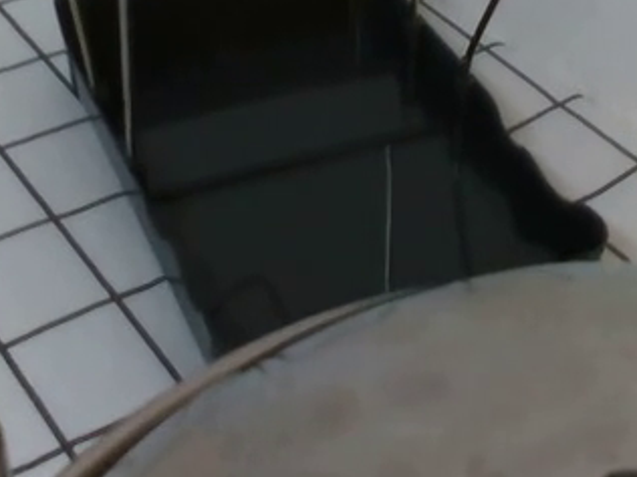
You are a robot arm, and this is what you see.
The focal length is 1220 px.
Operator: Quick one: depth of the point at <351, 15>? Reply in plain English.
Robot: Close to 52.7 centimeters.
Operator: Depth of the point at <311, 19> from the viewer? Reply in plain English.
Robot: Depth: 52.1 centimeters.
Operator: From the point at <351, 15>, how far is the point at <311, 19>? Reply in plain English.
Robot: It comes to 1.8 centimeters.
